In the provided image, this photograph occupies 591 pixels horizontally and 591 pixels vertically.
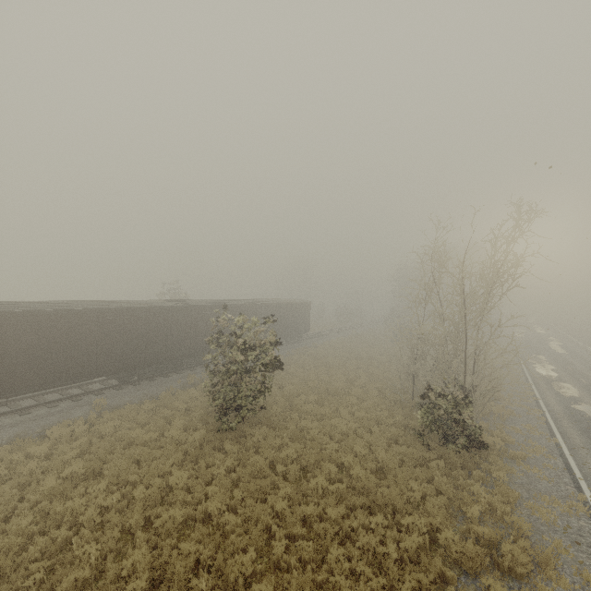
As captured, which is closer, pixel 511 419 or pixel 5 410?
pixel 5 410

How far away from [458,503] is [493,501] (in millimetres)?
1039

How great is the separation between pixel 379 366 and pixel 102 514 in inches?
871

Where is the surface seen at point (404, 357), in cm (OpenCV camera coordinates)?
(1108, 636, 3017)

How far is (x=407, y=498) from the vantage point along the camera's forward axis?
9672 millimetres

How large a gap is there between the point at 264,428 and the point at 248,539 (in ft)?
19.3

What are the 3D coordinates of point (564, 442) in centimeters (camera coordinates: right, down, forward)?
(1246, 682, 1368)

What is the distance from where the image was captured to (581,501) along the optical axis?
988 cm

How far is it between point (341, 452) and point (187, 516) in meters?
6.38

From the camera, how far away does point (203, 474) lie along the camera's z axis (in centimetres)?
1054

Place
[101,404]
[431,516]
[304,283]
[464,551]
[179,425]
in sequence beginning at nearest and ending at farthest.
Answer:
[464,551] < [431,516] < [179,425] < [101,404] < [304,283]

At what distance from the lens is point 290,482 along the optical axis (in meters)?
10.6

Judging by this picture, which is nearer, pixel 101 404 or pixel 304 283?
pixel 101 404

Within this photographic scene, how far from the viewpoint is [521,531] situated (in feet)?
26.6

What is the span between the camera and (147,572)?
6.50m

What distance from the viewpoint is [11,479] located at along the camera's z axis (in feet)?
32.6

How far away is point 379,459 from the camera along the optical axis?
1137 cm

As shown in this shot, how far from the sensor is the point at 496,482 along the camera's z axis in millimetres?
10508

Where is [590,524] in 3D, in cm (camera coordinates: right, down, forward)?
(889, 689, 891)

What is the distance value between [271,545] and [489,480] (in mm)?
8358

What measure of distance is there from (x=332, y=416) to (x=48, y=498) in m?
11.3

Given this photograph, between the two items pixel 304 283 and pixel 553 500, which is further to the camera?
pixel 304 283

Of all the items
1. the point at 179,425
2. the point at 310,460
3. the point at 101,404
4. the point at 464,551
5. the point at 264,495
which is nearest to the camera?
the point at 464,551
